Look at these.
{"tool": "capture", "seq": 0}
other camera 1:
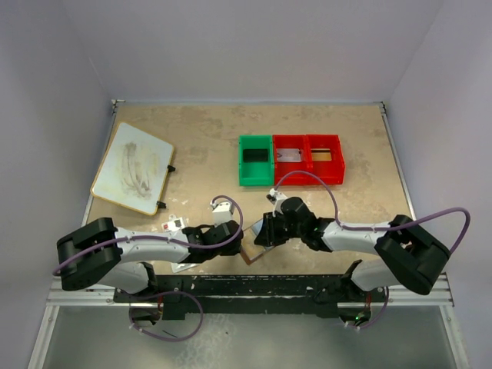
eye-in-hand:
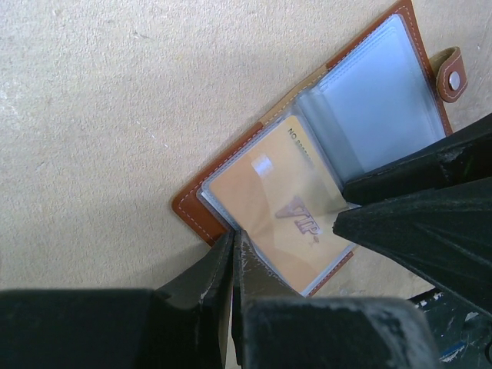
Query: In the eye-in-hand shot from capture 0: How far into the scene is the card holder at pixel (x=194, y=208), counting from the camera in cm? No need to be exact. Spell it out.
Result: Fourteen centimetres.
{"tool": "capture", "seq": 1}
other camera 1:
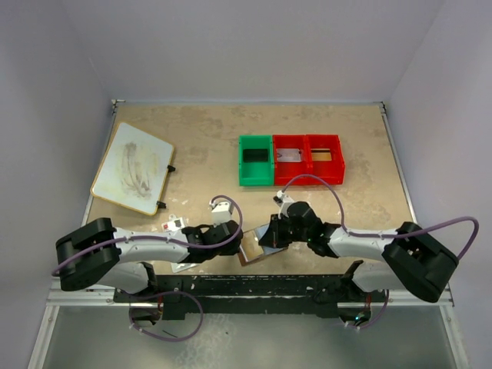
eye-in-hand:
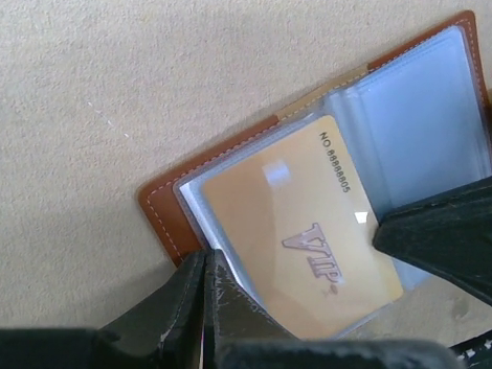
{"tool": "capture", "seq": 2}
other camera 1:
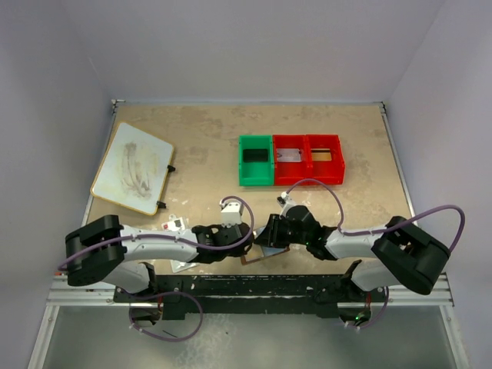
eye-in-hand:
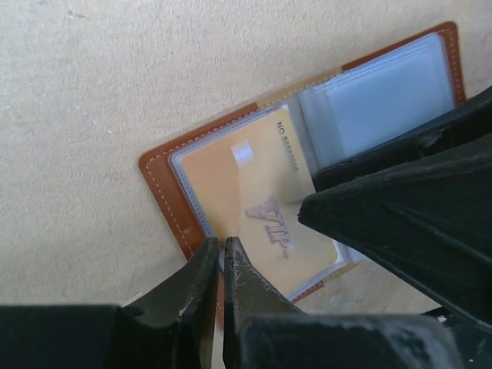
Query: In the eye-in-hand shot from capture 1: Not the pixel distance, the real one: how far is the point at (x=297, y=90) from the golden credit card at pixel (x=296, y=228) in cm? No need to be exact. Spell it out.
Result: Five centimetres.
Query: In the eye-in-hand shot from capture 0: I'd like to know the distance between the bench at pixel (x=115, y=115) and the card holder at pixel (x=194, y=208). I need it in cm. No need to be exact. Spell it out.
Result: Five centimetres.
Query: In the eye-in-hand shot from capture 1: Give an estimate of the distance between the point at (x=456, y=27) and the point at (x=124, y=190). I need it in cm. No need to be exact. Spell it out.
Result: Fifteen centimetres.
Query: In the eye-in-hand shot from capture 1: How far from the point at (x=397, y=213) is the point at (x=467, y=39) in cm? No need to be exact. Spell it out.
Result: Nine centimetres.
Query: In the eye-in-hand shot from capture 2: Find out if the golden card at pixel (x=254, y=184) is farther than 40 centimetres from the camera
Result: No.
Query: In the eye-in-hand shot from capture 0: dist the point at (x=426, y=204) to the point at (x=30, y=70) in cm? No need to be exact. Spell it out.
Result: Sixteen centimetres.
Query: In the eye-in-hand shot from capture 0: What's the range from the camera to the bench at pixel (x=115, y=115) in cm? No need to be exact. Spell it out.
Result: Twelve centimetres.
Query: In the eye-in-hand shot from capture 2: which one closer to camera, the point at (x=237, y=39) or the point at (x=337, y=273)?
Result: The point at (x=237, y=39).
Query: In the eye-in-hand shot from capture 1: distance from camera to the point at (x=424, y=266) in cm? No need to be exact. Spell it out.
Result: Fifteen centimetres.
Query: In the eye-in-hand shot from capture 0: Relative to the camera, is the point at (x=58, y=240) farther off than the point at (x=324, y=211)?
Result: No.
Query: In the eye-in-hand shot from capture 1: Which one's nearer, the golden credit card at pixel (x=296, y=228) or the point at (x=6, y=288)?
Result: The point at (x=6, y=288).
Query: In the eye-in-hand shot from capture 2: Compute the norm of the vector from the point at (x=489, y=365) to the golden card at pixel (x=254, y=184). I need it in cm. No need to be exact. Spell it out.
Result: Twenty-three centimetres.
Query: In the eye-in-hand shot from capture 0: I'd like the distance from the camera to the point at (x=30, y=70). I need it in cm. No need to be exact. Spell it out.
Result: Eleven centimetres.
